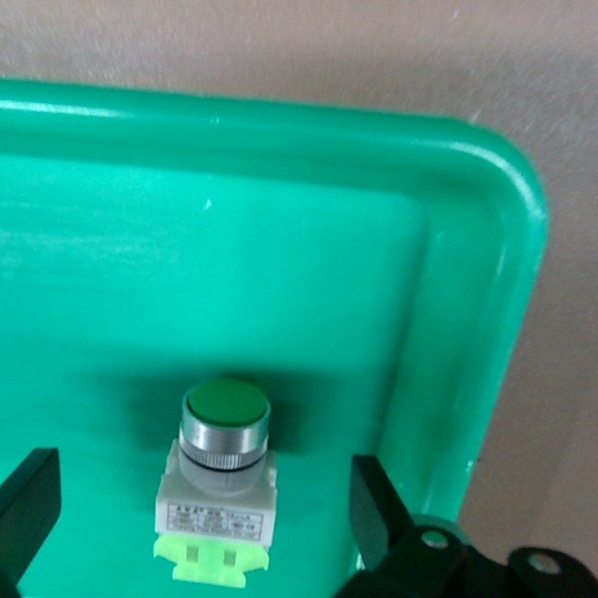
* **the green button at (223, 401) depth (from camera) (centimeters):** 15.2
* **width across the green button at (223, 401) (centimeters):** 2.4
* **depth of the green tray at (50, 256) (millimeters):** 156
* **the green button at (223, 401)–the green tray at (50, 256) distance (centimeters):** 7.0
